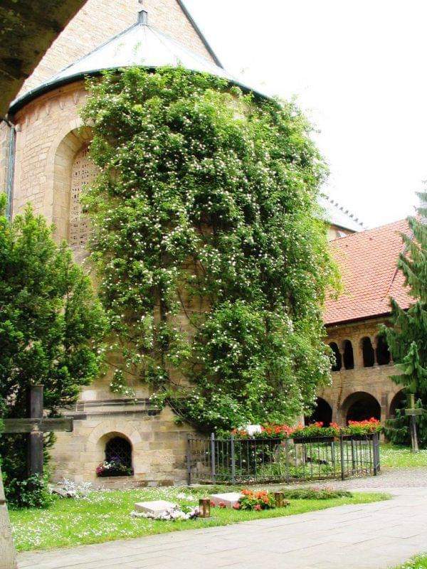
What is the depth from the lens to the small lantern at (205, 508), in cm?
773.0
